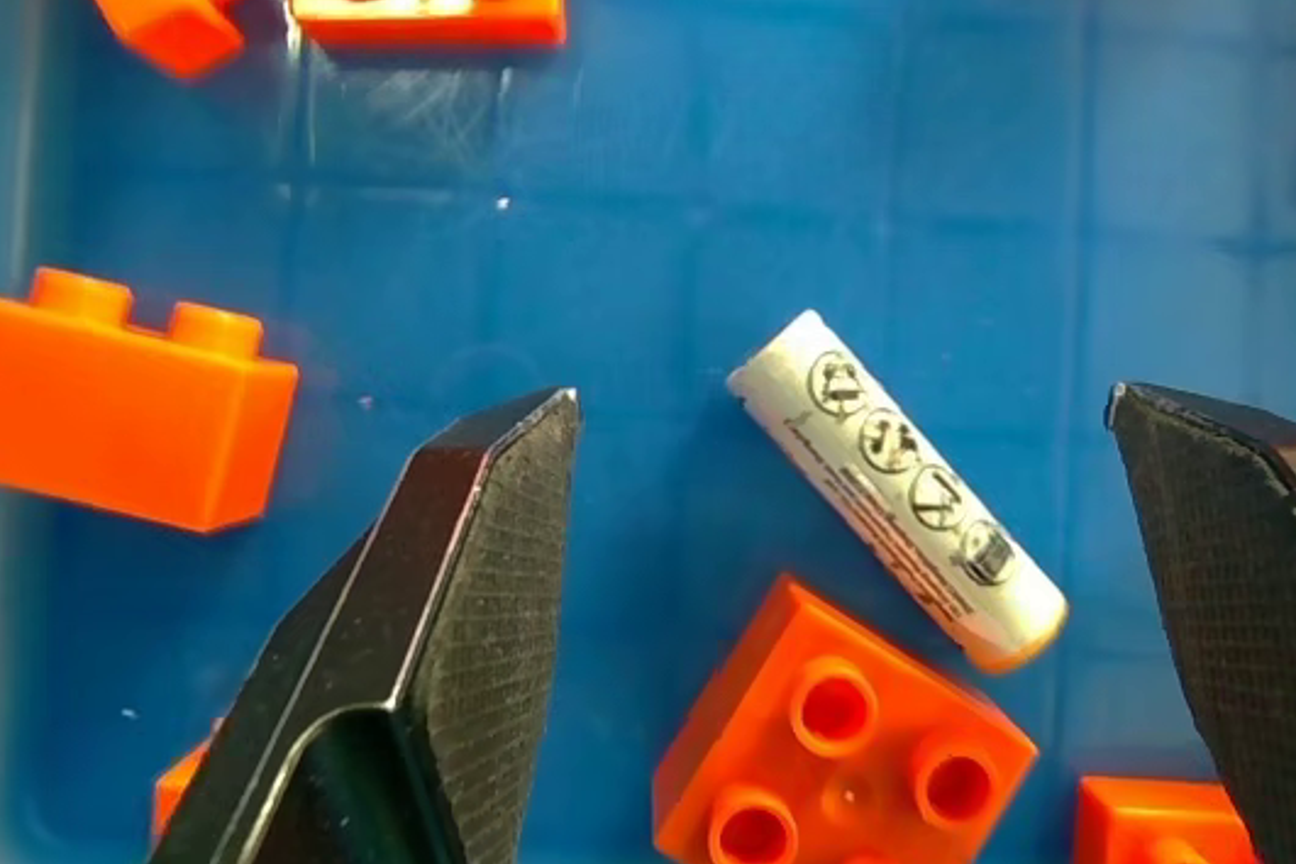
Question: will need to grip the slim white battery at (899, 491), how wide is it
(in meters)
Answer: Approximately 0.015 m

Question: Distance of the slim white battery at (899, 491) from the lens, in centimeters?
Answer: Approximately 12.0 cm

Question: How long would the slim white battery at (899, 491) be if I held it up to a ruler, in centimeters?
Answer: Approximately 5.2 cm

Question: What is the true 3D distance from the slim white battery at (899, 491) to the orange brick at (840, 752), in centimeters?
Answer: Approximately 3.2 cm

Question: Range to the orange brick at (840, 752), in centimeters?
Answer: Approximately 11.2 cm

